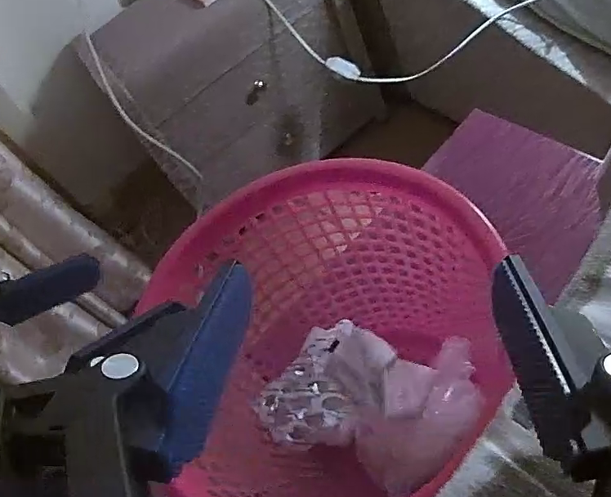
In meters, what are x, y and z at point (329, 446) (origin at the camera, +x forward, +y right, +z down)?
(0.357, 0.014, 0.149)

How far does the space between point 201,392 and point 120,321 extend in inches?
36.80

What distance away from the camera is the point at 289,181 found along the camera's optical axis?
0.964 feet

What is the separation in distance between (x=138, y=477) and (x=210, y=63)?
30.84 inches

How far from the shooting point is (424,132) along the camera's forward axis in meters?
0.996

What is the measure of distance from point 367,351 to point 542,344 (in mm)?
253

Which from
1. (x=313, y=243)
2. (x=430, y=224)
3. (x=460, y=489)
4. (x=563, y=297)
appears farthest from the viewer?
(x=313, y=243)

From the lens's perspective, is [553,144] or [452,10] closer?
[553,144]

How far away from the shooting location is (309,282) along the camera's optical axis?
34.2 cm

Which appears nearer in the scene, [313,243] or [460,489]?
[460,489]

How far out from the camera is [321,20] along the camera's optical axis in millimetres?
812

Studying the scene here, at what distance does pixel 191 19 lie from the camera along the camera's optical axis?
76.1 cm

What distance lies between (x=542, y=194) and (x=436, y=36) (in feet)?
1.473

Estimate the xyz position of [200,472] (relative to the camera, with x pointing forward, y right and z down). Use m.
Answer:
(0.243, -0.057, 0.119)

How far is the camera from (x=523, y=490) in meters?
0.118

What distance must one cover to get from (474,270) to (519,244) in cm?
19.0

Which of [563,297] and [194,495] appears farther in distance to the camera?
[194,495]

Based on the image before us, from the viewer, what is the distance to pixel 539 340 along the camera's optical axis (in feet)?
0.278

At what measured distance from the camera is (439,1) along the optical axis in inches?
26.95

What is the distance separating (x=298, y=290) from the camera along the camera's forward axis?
0.342m

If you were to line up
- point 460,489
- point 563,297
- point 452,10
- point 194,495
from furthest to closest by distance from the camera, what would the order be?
point 452,10 > point 194,495 > point 563,297 > point 460,489

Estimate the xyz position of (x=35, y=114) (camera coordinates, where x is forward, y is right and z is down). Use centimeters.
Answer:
(95.4, -59.3, -25.5)

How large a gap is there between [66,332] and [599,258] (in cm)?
76.8
